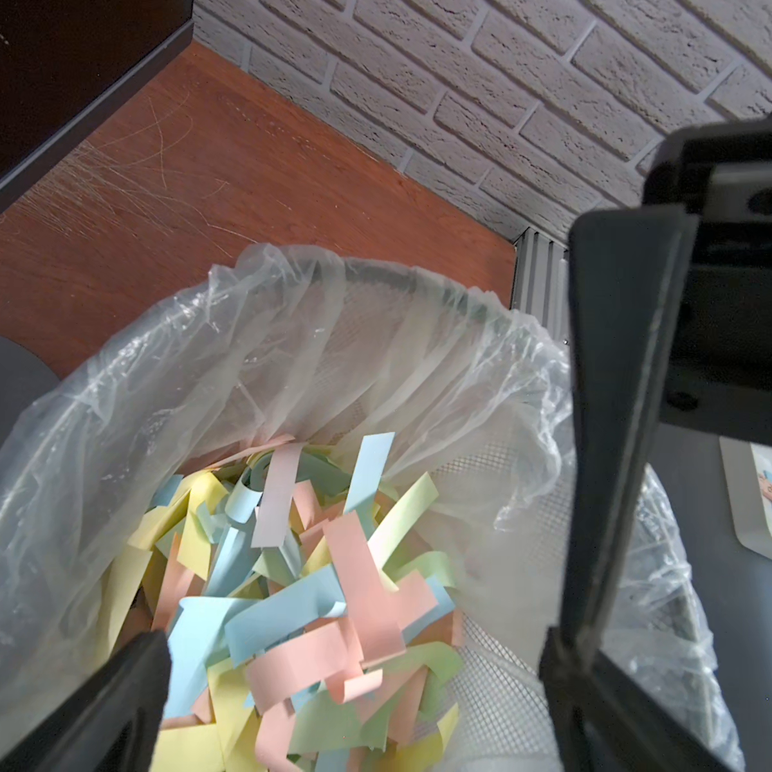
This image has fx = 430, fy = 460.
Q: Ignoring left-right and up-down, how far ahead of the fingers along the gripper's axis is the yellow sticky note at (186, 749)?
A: 4.5 centimetres
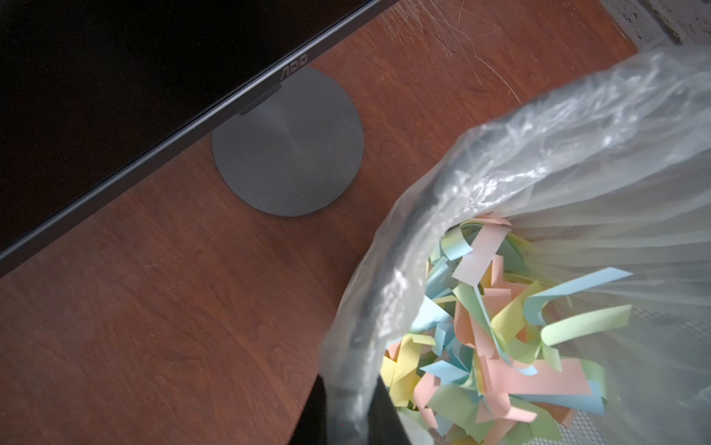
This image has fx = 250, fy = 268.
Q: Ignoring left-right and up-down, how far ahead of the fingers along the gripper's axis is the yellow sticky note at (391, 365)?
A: 6.5 centimetres
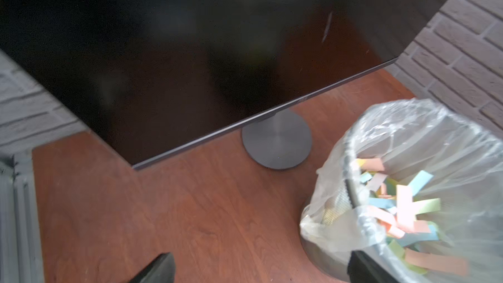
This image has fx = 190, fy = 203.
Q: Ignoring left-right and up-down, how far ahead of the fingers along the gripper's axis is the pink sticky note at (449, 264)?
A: 9.3 centimetres
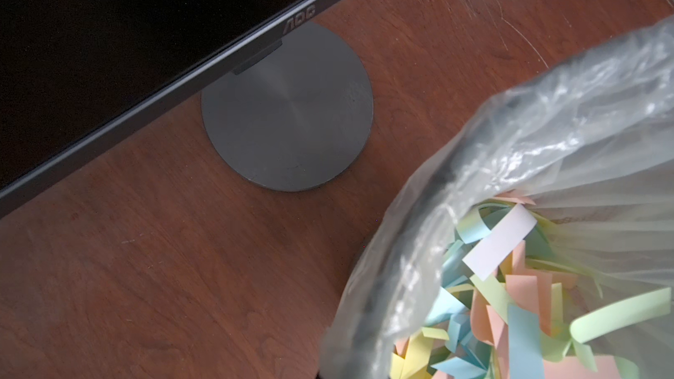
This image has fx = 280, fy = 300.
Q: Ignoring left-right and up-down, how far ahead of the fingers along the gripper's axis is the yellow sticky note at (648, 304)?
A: 5.3 centimetres
